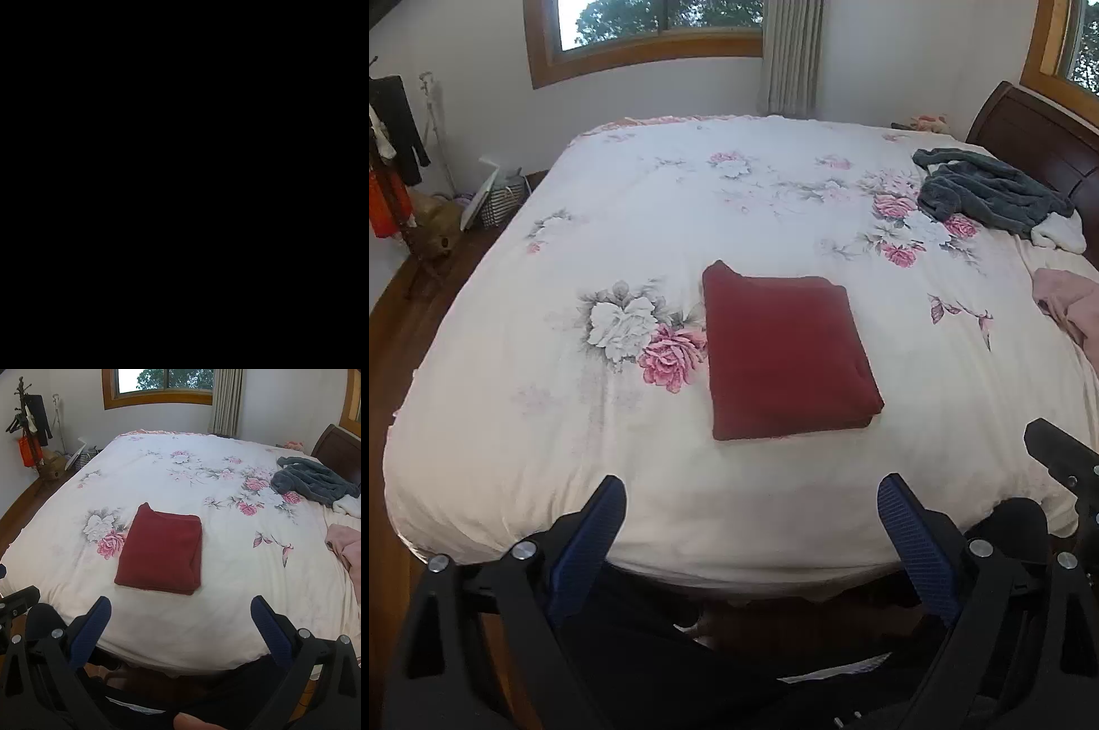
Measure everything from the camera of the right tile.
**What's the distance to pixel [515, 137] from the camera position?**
Approximately 150.4cm.

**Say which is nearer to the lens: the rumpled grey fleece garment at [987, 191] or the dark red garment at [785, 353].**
I'd say the dark red garment.

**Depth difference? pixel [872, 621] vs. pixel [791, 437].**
Just about 21.8cm.

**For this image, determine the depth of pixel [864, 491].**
Around 41.5cm.

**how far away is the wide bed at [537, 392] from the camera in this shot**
Somewhere near 48.3cm.

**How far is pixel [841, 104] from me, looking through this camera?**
150.3cm from the camera.

